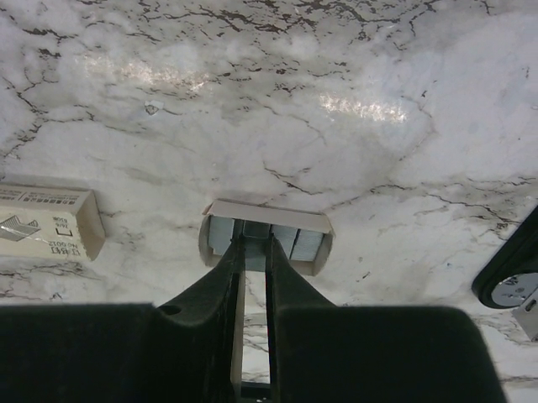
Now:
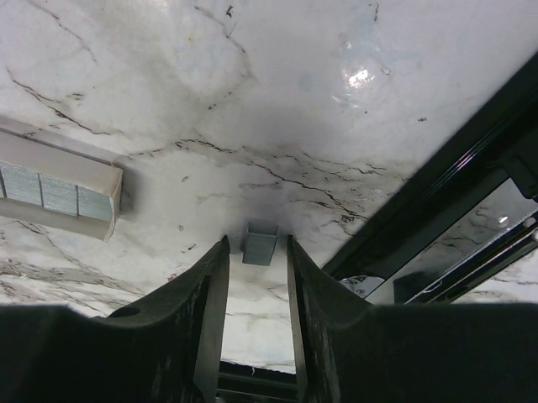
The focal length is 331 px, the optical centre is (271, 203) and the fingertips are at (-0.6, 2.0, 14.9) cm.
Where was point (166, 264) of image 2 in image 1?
[341, 294]
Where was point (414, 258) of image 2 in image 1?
out of view
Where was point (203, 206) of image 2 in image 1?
[382, 237]
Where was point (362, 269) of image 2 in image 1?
[521, 268]
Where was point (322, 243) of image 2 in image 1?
[479, 251]
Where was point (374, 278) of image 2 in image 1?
[533, 274]
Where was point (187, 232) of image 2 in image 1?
[365, 262]
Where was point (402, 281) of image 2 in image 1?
out of view
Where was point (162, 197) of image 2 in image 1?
[351, 235]
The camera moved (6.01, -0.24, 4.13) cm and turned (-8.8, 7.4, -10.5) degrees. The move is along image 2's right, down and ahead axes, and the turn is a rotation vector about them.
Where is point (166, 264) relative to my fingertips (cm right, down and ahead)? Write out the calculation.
Same point in image 1: (341, 294)
Lens distortion: small
Corrected for the turn = (341, 294) rotated by (8.8, -7.4, 10.5) degrees = (284, 247)
Parallax in x = 284 - 166 = 118 px
Pixels from centre = 284 - 271 = 13 px
Depth = (focal length * move right - pixels from centre * move ahead) / parallax = (331 * 6.01 - 13 * 4.13) / 118 = (1989.31 - 53.69) / 118 = 1935.62 / 118 = 16.4 cm
Right of the camera = (x - centre x) * depth / focal length = (166 - 271) * 16.4 / 331 = -5.2 cm
Down from the camera = (y - centre y) * depth / focal length = (264 - 203) * 16.4 / 331 = 3.0 cm
From the fingertips = (right, down, depth) - fingertips = (-5.2, 3.0, 16.4) - (-0.6, 2.0, 14.9) = (-4.6, 1.0, 1.5) cm
If I closed now, would that point be between the fingertips? maybe
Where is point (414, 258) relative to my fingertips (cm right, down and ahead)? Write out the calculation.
Same point in image 1: out of view, so can't triangulate
Depth ~ 13.1 cm
Right of the camera = (x - centre x) * depth / focal length = (414 - 271) * 13.1 / 331 = 5.7 cm
Down from the camera = (y - centre y) * depth / focal length = (258 - 203) * 13.1 / 331 = 2.2 cm
From the fingertips = (right, down, depth) - fingertips = (5.7, 2.2, 13.1) - (-0.6, 2.0, 14.9) = (6.3, 0.2, -1.8) cm
If I closed now, would that point be between the fingertips? no
